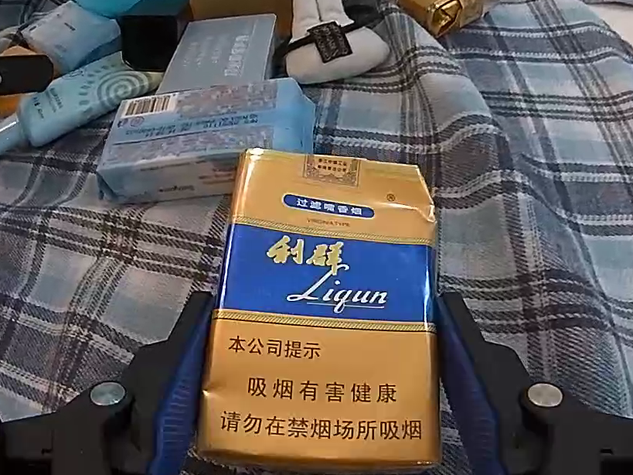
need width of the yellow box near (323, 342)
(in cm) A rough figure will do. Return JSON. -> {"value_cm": 5}
